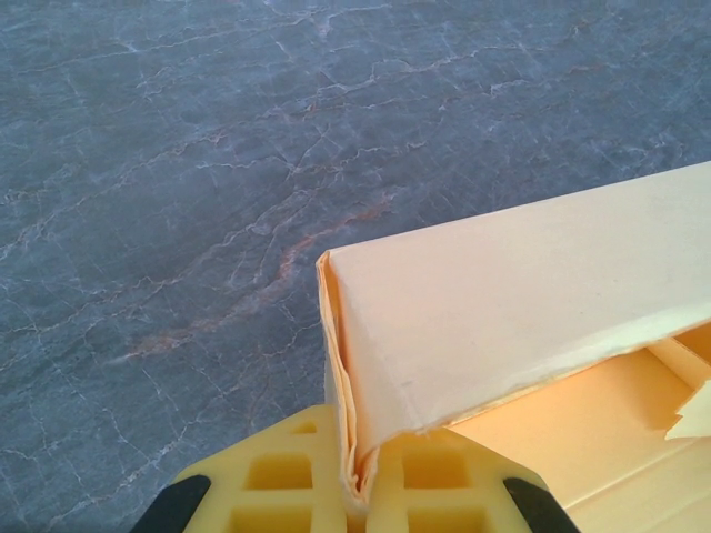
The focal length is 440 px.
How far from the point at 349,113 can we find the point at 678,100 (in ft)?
0.95

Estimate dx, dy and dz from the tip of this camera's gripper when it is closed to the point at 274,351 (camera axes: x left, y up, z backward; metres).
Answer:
(0.040, -0.008, -0.130)

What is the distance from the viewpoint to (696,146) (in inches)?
13.61

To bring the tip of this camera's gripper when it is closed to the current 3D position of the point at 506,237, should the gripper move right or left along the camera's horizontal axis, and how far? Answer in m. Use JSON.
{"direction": "right", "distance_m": 0.029}

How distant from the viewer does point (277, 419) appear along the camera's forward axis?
210 mm

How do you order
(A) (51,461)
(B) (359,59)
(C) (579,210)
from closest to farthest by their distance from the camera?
(C) (579,210), (A) (51,461), (B) (359,59)

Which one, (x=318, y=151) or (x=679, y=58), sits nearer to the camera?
(x=318, y=151)

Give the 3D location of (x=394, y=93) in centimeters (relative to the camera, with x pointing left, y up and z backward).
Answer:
(-3.2, 12.6, -31.5)

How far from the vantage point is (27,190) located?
0.24 metres

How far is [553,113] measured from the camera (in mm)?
334

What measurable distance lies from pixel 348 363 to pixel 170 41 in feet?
1.03

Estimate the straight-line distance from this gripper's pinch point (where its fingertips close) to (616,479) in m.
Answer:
0.10

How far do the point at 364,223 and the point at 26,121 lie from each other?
0.21 metres

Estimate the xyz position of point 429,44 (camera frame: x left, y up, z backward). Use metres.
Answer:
(-0.063, 0.177, -0.345)

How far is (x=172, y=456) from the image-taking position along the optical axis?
19.6 centimetres

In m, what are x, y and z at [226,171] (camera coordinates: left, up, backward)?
(0.075, 0.058, -0.264)

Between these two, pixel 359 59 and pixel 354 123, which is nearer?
pixel 354 123

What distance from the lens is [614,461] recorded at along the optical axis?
0.14 m

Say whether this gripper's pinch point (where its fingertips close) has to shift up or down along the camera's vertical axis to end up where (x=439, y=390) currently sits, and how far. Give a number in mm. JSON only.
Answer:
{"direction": "up", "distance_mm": 18}

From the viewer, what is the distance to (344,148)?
0.940 ft

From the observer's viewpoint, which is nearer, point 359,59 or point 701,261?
point 701,261

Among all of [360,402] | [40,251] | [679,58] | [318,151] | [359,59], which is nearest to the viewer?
[360,402]

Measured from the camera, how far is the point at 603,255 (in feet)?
0.26

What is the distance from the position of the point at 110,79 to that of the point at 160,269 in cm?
14.2

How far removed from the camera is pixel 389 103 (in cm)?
31.0

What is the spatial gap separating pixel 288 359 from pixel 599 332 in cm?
17.5

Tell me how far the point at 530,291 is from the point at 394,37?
32.7 centimetres
